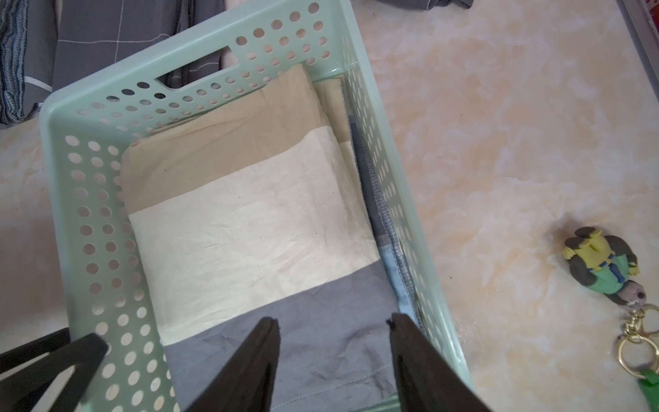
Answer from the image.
Q: In which lateral direction, left or right, does the small keychain toy at [600, 256] sit relative to the gripper?
A: right
Q: In which lateral direction, left or right, does the pale mint-green basket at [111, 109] sit relative to the gripper?
A: left
Q: Tool tip moves 0.04 m along its heading. Still short of the small keychain toy at [600, 256] afterwards? Reply YES or NO.
A: YES
Q: find the forward offset of the pale mint-green basket from the fingertips along the gripper's axis
A: 0.150 m
Q: wrist camera: gripper needs up or down to point at the pale mint-green basket?
A: up
